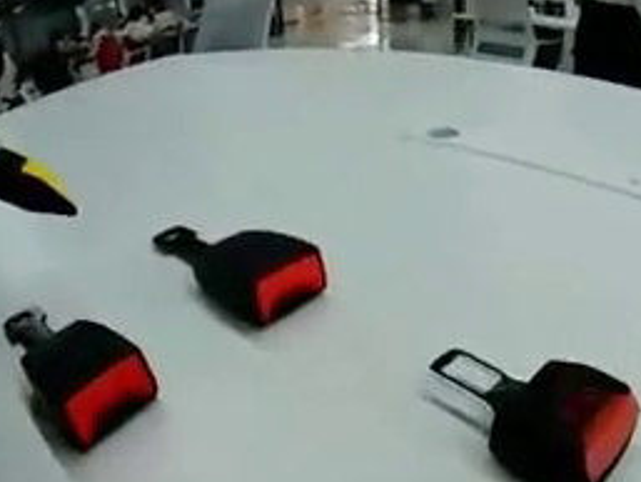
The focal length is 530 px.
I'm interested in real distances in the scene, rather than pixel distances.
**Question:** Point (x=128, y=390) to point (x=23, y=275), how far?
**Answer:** Around 25.6 centimetres.

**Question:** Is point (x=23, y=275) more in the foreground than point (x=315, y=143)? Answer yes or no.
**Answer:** Yes.

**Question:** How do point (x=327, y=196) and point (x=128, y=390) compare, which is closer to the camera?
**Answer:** Point (x=128, y=390).

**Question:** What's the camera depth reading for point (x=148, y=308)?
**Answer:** Around 32.8 centimetres.

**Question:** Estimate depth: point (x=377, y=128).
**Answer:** Around 65.2 centimetres.

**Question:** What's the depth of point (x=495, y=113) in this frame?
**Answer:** Around 71.2 centimetres.

